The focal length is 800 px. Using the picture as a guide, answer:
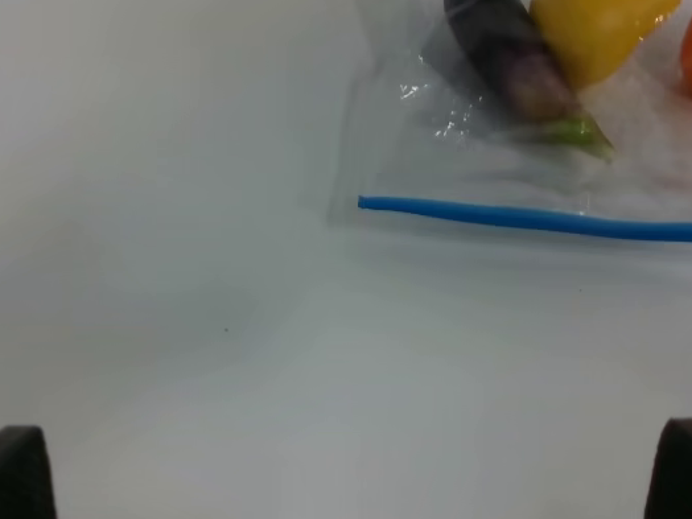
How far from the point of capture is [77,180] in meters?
0.51

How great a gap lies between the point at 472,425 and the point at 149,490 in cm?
16.7

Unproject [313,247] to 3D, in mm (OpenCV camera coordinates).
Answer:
(-20, -7, 484)

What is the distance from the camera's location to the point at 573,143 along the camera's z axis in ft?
1.76

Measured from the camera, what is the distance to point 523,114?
536mm

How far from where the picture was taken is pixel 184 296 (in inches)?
18.09

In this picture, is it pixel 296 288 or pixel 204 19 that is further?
pixel 204 19

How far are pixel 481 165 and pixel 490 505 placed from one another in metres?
0.23

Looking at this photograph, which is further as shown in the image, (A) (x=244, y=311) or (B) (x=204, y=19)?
(B) (x=204, y=19)

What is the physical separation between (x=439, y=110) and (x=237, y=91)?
14.0 centimetres

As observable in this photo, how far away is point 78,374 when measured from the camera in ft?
1.41

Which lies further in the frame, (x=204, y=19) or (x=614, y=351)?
(x=204, y=19)

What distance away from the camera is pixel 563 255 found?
49.2cm

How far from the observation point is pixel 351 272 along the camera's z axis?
0.48 meters

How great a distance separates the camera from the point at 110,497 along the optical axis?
38.8 cm

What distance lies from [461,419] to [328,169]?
0.615 ft

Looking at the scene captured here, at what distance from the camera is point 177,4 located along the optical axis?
61.2 centimetres

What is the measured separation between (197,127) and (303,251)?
12.2 cm

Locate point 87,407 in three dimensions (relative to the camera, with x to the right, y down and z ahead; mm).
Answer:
(-135, 77, 417)

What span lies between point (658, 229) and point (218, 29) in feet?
1.10

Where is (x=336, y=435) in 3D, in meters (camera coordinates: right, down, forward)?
(-0.005, 0.091, 0.413)
